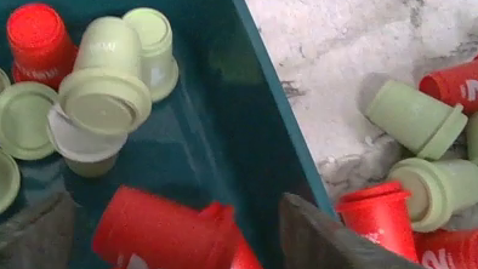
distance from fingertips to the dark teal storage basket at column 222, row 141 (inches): 3.8
